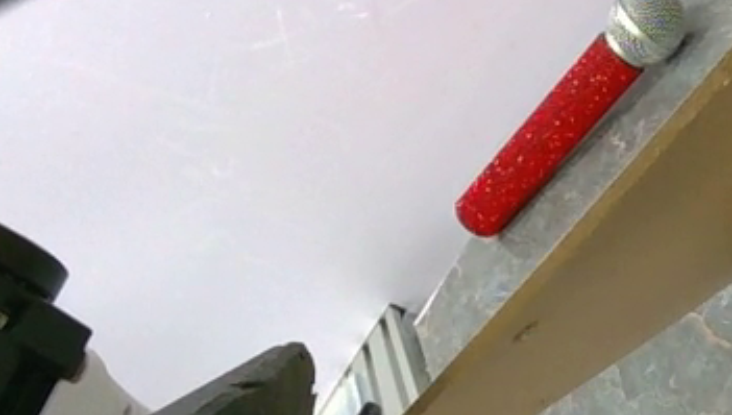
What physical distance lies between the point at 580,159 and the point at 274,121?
0.265 m

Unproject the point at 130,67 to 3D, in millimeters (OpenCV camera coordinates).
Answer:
(-173, -105, 747)

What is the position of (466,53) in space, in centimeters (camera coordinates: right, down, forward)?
(8.6, -12.9, 76.4)

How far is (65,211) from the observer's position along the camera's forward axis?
2.559 feet

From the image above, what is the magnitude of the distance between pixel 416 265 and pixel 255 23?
248 millimetres

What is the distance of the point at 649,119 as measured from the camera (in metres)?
0.566

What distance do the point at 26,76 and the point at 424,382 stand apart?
1.227ft

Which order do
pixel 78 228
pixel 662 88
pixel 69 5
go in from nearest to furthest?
pixel 662 88
pixel 69 5
pixel 78 228

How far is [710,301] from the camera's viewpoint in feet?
1.374

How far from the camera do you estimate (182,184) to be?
2.565 feet

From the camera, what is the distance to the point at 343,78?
2.506 feet

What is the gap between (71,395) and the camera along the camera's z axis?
0.321m

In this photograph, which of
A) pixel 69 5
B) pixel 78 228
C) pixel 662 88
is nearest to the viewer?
pixel 662 88

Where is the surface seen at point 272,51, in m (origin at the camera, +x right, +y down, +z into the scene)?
(-0.069, -0.123, 0.752)

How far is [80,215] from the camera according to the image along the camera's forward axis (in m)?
0.783

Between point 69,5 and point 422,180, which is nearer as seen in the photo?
point 69,5

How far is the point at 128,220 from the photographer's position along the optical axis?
78.8 cm

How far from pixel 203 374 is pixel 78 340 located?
0.540m

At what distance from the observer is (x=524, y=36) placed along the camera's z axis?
0.764 m

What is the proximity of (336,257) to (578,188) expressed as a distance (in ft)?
0.896

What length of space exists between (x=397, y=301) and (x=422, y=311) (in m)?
0.078

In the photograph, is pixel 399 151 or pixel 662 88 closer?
pixel 662 88

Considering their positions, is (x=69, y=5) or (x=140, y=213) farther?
(x=140, y=213)
